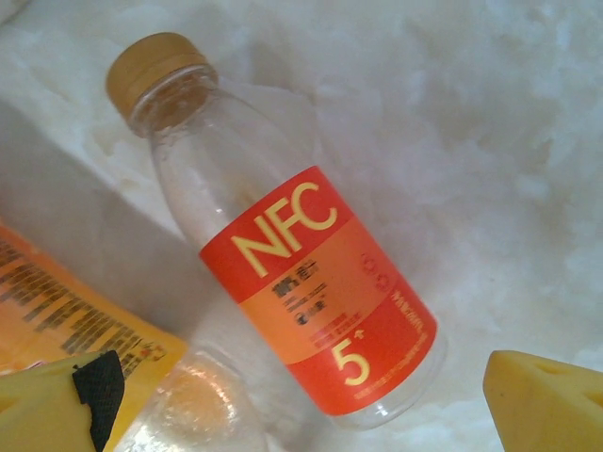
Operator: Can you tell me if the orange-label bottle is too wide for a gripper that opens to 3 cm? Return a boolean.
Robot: true
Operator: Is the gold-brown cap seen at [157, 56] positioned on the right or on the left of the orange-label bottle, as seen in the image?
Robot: left
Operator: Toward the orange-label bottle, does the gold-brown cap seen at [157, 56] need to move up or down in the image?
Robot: down
